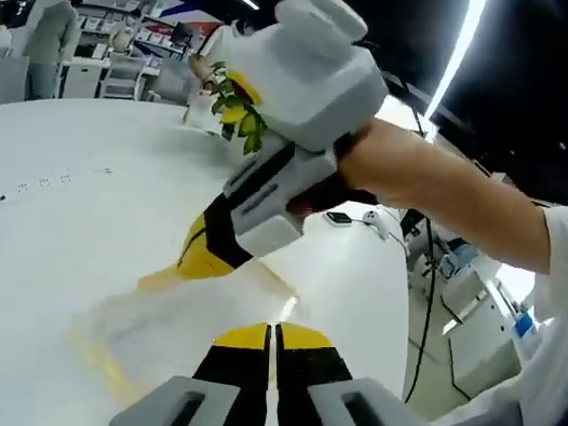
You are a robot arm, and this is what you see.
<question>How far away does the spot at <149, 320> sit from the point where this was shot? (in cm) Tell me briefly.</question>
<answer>The spot at <149, 320> sits about 17.6 cm away.</answer>
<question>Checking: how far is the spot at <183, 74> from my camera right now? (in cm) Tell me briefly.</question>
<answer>It's roughly 218.1 cm from the lens.</answer>
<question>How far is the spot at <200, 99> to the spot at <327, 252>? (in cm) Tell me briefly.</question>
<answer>roughly 65.1 cm</answer>
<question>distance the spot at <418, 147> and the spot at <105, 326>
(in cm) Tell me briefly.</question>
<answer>It's about 28.2 cm.</answer>
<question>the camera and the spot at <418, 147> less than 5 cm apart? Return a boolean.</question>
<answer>False</answer>
